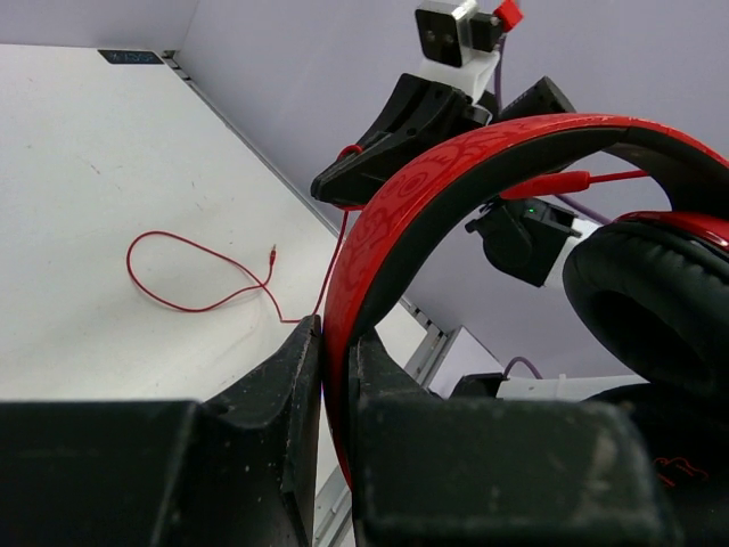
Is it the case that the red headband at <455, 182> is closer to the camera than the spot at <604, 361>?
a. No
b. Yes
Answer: b.
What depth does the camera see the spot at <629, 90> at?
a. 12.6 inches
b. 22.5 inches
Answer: b.
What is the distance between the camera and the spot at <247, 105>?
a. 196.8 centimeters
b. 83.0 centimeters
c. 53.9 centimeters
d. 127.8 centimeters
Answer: b.
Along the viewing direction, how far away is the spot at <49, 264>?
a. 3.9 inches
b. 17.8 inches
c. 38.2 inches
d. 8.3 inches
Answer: b.
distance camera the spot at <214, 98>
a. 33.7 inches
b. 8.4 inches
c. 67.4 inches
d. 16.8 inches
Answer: a.
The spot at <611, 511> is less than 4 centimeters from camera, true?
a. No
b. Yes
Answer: b.
